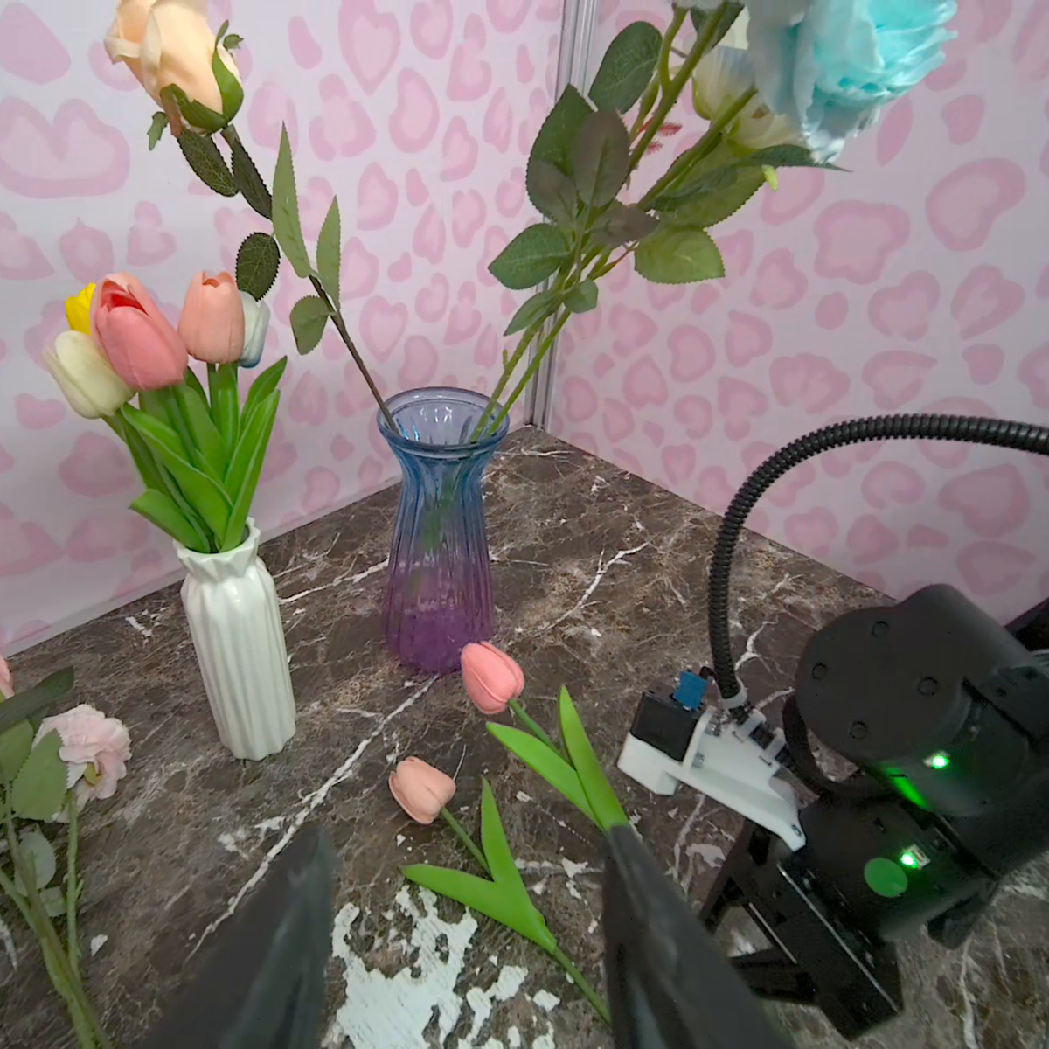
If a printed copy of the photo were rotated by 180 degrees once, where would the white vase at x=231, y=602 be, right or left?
right
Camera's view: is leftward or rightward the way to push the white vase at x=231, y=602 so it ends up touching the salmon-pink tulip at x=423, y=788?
rightward
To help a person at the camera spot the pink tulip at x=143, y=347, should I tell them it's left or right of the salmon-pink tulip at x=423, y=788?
left
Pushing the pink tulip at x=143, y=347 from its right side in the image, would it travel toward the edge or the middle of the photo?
the edge
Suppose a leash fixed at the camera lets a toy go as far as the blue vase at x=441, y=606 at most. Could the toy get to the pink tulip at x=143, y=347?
yes
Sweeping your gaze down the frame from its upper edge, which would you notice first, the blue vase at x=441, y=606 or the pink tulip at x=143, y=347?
the pink tulip
